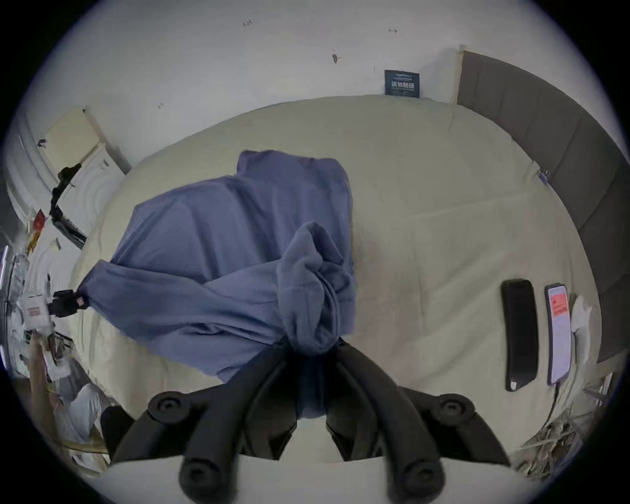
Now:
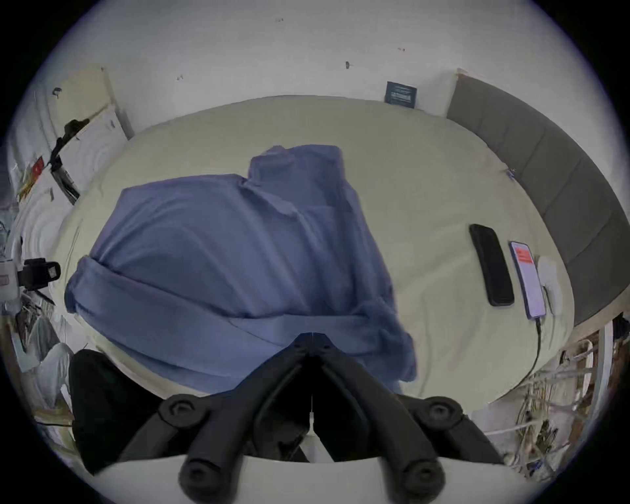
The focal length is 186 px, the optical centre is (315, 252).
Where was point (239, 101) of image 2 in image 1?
[225, 119]
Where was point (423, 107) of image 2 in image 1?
[429, 94]
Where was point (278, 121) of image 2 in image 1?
[257, 147]
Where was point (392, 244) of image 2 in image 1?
[392, 348]
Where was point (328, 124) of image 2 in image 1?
[315, 143]
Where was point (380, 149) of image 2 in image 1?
[382, 173]
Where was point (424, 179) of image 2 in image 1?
[445, 217]
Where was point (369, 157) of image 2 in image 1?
[368, 193]
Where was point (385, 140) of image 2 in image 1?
[389, 156]
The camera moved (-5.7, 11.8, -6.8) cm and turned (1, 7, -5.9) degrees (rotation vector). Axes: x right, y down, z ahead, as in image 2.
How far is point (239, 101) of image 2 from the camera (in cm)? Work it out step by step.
Match in image 1: (225, 119)
Lens distortion: too large to triangulate
Depth by eye ≈ 77.3 cm
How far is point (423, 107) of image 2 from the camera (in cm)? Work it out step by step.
Match in image 1: (429, 94)
Lens distortion: too large to triangulate
Depth by eye ≈ 73.2 cm
